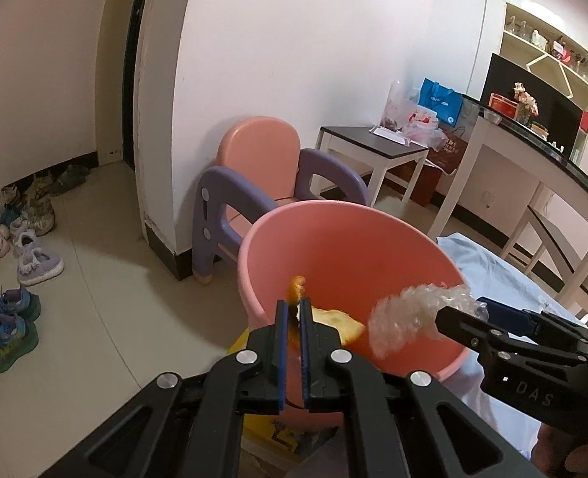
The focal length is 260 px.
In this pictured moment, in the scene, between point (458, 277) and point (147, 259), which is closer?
point (458, 277)

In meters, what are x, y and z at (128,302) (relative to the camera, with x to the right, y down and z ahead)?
(-0.510, 0.194, 0.660)

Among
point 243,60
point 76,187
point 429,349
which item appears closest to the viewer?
point 429,349

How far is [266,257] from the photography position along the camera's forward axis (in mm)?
243

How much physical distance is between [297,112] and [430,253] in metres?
0.727

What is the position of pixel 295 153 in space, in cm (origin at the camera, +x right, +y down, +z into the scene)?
(0.3, -25.6, 74.2)

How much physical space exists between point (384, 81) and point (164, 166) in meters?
1.239

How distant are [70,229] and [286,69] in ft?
3.520

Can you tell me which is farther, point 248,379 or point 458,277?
point 458,277

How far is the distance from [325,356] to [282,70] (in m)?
0.785

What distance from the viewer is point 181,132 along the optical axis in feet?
1.741

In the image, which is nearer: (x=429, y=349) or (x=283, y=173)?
(x=429, y=349)

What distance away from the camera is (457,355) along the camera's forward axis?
0.505ft

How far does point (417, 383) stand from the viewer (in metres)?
0.061

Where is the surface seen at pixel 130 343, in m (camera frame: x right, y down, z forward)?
(-0.448, 0.288, 0.564)

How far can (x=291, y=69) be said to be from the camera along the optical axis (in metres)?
0.673

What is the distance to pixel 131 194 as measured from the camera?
1.096 m

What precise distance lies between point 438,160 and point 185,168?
64.14 inches

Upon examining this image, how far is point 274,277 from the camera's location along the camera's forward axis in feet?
0.877

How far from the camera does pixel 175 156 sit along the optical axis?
555 millimetres

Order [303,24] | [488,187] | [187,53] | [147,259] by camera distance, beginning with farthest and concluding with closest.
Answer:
[488,187] > [147,259] > [303,24] > [187,53]

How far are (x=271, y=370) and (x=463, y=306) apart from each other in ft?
0.440

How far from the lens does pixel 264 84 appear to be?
0.634 meters
